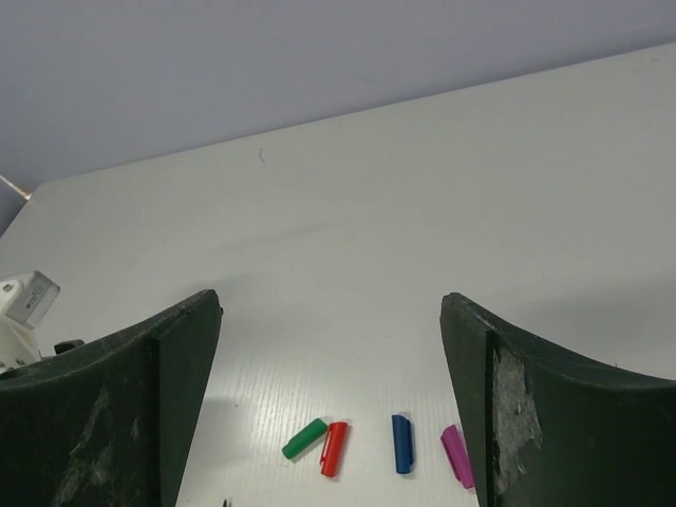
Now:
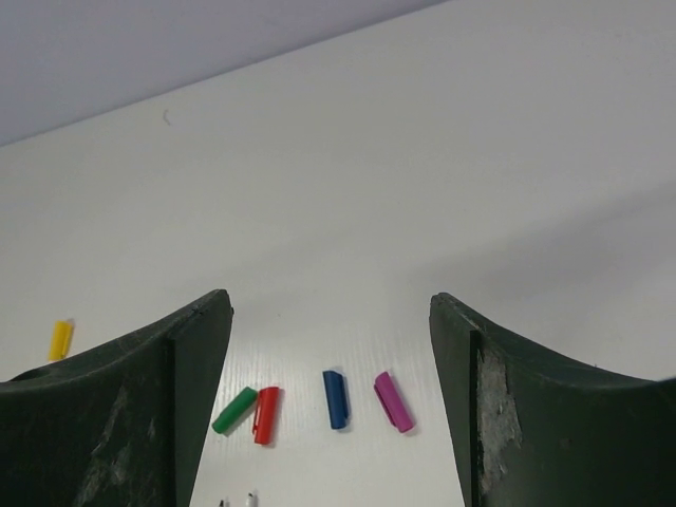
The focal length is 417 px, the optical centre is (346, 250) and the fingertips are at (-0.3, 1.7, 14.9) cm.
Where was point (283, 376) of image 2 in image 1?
[352, 413]
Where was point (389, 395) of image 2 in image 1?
[455, 449]
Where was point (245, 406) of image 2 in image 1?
[315, 436]
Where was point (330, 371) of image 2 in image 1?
[398, 415]
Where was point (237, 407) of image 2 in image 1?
[307, 436]
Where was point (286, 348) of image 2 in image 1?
[357, 386]
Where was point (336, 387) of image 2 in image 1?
[403, 432]
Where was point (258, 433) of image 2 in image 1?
[325, 465]
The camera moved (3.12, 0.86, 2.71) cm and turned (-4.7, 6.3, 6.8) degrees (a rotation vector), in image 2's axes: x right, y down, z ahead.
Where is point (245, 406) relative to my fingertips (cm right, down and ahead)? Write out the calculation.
Same point in image 1: (315, 436)
Lens distortion: small
Corrected for the turn = (315, 436) rotated by (4.7, -6.3, -6.8) degrees = (290, 403)
Shift in x = 290 − 245 = 45 px
Pixels from centre = 290 − 346 = -56 px
Depth = (focal length × move right − pixels from centre × move ahead) / shift = (417 × 3.12 − (-56) × 2.71) / 45 = (1301.04 − (-151.76)) / 45 = 1452.8 / 45 = 32.3 cm
Right of the camera = (x − centre x) × depth / focal length = (245 − 346) × 32.3 / 417 = -7.8 cm
Down from the camera = (y − centre y) × depth / focal length = (406 − 250) × 32.3 / 417 = 12.1 cm
From the fingertips = (right, down, depth) − fingertips = (-7.8, 12.1, 32.3) − (-0.3, 1.7, 14.9) = (-7.5, 10.4, 17.4) cm
Between the fingers? no
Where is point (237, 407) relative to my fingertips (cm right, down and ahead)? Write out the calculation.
Same point in image 1: (307, 436)
Lens distortion: small
Corrected for the turn = (307, 436) rotated by (4.7, -6.3, -6.8) degrees = (282, 404)
Shift in x = 282 − 237 = 45 px
Pixels from centre = 282 − 346 = -64 px
Depth = (focal length × move right − pixels from centre × move ahead) / shift = (417 × 3.12 − (-64) × 2.71) / 45 = (1301.04 − (-173.44)) / 45 = 1474.48 / 45 = 32.8 cm
Right of the camera = (x − centre x) × depth / focal length = (237 − 346) × 32.8 / 417 = -8.6 cm
Down from the camera = (y − centre y) × depth / focal length = (407 − 250) × 32.8 / 417 = 12.3 cm
From the fingertips = (right, down, depth) − fingertips = (-8.6, 12.3, 32.8) − (-0.3, 1.7, 14.9) = (-8.3, 10.6, 17.9) cm
Between the fingers? no
